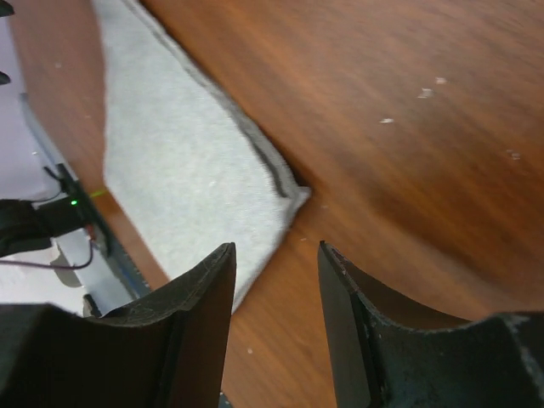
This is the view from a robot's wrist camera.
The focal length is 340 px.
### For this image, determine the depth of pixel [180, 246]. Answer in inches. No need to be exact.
Depth: 14 inches.

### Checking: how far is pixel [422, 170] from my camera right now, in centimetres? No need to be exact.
14 centimetres.

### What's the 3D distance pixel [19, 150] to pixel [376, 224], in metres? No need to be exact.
Close to 0.88 metres.

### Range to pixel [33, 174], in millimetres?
Somewhere near 826 millimetres.

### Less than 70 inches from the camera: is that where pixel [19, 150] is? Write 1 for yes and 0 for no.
1

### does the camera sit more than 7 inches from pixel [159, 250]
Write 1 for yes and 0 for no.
1

